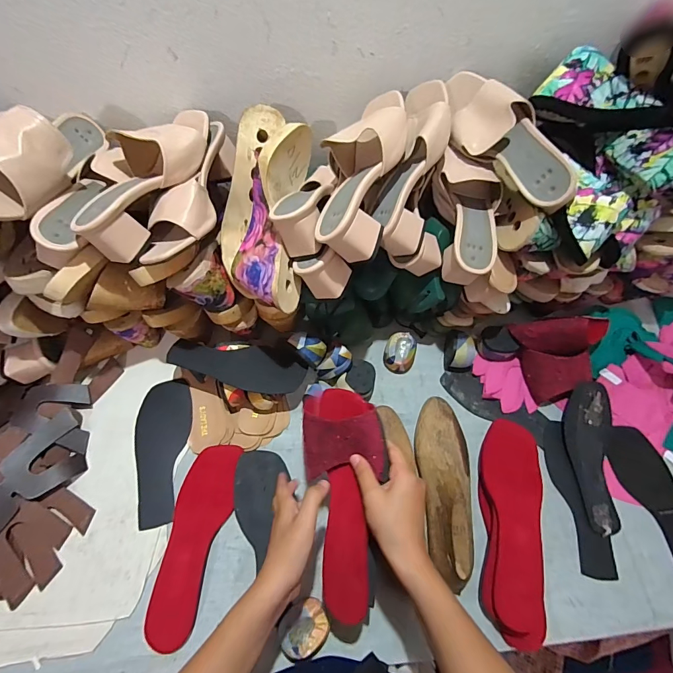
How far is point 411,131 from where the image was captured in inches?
19.46

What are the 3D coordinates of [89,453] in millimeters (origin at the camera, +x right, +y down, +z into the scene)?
(-366, 173, 559)

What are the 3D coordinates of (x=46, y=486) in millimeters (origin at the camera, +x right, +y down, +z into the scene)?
(-398, 206, 518)

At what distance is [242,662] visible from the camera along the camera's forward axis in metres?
0.324

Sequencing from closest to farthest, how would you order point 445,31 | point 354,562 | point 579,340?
point 354,562 → point 445,31 → point 579,340

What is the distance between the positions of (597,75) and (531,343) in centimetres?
36.7

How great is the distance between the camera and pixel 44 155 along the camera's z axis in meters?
0.416

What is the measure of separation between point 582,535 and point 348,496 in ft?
1.171

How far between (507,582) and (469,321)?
0.379 metres

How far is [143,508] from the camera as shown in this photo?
0.524 m

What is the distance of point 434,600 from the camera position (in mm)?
337

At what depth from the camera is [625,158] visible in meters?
0.507

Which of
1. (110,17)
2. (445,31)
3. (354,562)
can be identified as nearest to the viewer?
(354,562)

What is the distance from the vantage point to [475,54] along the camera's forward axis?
0.513 metres

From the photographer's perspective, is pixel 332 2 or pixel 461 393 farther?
pixel 461 393

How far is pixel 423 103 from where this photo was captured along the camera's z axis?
0.512 metres

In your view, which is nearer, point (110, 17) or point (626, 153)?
point (110, 17)

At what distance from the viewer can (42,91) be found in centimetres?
49.4

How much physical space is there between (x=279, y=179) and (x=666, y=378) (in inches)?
26.51

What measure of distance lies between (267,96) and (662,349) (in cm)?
77.3

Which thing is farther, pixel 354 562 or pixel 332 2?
pixel 332 2

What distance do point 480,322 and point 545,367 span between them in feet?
0.412

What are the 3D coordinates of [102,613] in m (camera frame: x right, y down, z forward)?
(-0.290, 0.342, 0.467)
